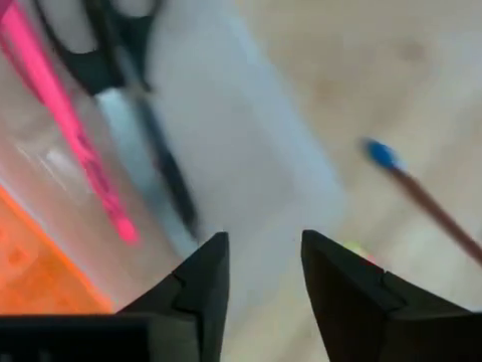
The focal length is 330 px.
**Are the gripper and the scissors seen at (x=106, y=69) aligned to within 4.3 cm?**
No.

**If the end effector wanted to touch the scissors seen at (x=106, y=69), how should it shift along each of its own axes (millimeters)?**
Left: 83 mm, up: 54 mm, forward: 98 mm.

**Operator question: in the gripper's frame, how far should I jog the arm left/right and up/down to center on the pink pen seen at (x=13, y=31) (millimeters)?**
Left: 123 mm, up: 72 mm.

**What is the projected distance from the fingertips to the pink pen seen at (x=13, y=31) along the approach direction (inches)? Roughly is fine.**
Around 3 in.

